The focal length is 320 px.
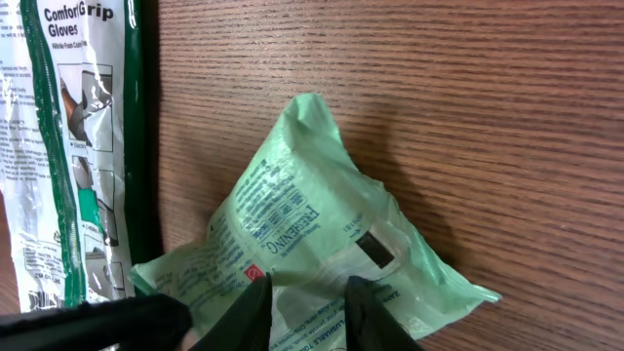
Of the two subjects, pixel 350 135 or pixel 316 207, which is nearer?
pixel 316 207

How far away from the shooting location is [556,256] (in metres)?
0.09

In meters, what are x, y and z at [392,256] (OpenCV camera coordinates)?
(0.023, 0.023, 0.089)

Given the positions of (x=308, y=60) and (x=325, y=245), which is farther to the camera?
(x=308, y=60)

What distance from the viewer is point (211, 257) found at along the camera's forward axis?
11.8 cm

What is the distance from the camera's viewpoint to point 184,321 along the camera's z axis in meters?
0.13

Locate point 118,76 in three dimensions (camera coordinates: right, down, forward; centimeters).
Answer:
(-8.4, -4.4, 13.9)

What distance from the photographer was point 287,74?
11.7 cm

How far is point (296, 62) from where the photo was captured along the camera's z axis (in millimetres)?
114

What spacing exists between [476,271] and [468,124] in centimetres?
4.7

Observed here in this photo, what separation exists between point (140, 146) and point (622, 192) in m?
0.18

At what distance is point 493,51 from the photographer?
0.288ft

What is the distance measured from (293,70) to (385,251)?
70 millimetres

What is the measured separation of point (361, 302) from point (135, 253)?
13.2 cm

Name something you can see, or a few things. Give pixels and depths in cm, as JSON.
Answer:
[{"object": "packet", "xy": [302, 195], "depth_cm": 8.9}]

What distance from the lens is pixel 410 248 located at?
0.09 meters

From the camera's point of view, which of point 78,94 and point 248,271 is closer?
point 248,271

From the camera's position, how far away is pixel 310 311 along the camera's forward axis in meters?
0.10
